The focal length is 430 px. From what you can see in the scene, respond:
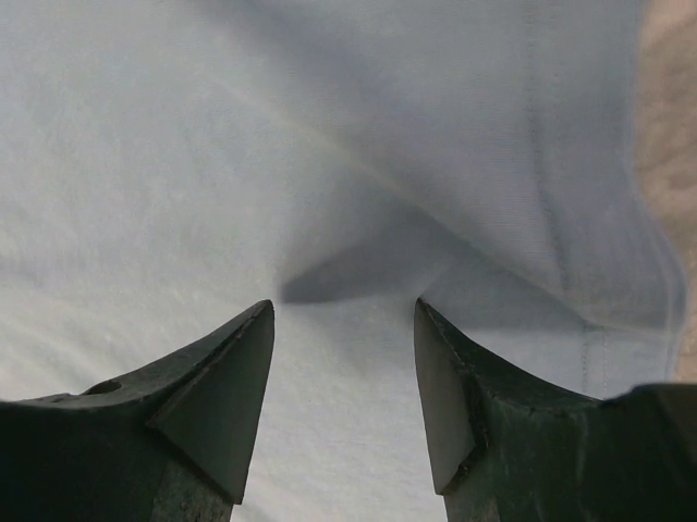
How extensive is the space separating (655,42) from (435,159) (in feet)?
0.19

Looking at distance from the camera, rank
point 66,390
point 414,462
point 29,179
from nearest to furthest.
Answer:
point 29,179 → point 414,462 → point 66,390

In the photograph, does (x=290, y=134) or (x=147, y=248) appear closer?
(x=290, y=134)

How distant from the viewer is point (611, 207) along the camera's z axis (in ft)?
0.40

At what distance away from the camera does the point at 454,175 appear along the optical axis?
0.13 meters

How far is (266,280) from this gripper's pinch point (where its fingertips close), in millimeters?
32

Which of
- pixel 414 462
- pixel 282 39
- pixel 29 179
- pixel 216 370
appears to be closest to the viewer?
pixel 216 370

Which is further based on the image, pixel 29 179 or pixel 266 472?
pixel 266 472

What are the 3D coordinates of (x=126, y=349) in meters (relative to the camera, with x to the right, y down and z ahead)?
(-0.105, 0.041, 0.193)

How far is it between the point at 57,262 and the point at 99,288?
0.065ft

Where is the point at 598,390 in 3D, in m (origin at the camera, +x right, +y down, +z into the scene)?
(0.087, 0.048, 0.154)

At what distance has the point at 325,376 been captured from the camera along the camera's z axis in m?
0.18

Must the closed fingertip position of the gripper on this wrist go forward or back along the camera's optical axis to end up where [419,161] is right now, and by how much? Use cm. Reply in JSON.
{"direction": "back", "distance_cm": 2.3}

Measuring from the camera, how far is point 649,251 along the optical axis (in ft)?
0.41

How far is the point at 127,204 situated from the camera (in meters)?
0.15

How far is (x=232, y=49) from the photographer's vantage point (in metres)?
0.12

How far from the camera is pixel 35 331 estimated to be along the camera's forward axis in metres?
0.20

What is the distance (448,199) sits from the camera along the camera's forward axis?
130mm

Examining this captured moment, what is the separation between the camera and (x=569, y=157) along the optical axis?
118 millimetres

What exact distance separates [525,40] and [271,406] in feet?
0.55

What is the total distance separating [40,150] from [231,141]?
0.243 ft

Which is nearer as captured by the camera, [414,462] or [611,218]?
[611,218]

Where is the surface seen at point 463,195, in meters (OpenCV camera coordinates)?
(0.032, -0.019, 0.129)

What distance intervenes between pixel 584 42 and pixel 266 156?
92mm

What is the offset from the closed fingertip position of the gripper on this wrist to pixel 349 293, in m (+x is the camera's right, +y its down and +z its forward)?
(0.002, -0.006, 0.005)

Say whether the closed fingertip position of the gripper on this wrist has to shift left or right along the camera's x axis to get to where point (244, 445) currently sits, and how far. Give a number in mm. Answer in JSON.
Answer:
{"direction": "left", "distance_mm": 24}

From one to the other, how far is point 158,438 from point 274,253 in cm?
9.2
